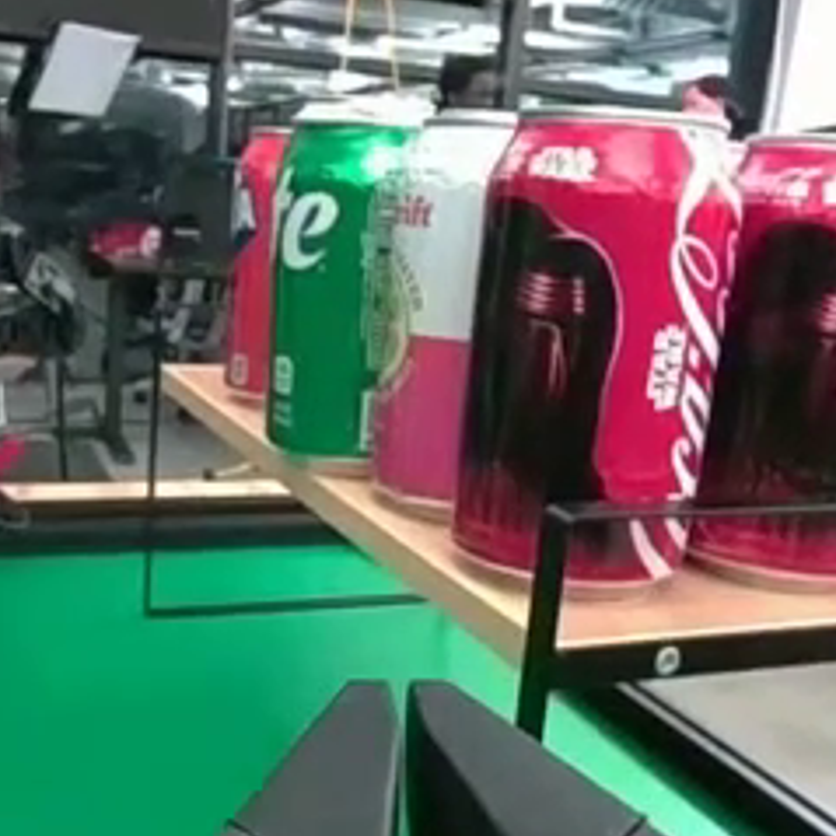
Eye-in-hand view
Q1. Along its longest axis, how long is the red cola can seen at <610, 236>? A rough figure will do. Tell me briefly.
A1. Around 9 cm long.

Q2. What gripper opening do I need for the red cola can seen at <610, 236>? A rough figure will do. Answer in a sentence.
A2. I'd estimate 6 cm.

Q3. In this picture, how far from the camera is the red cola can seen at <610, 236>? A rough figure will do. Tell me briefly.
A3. Close to 27 cm.

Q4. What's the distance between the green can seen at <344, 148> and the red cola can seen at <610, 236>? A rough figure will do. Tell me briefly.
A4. approx 15 cm

